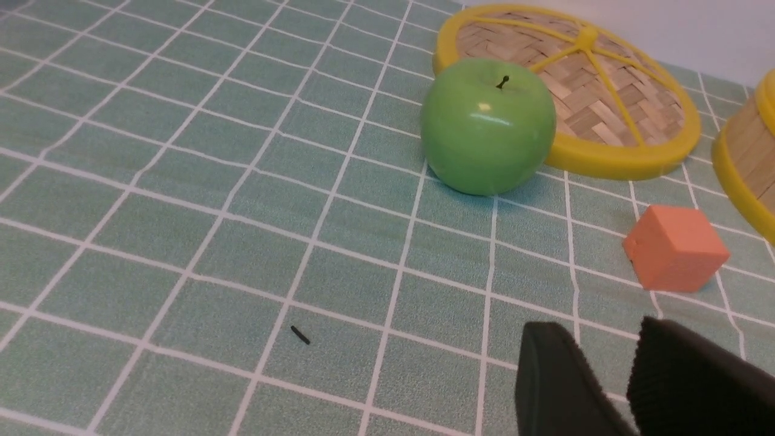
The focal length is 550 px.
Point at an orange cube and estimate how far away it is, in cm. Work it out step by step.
Position in the image: (676, 252)
Endpoints: (646, 209), (699, 289)
Span in the image = √((699 - 646)² + (289 - 209)²) = 96 px
Physical span ≈ 5.5 cm
Depth = focal length · physical span / span in the image = 550 · 5.5 / 96 = 31.5 cm
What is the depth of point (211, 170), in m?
0.304
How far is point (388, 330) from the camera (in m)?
0.257
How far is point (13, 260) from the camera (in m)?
0.239
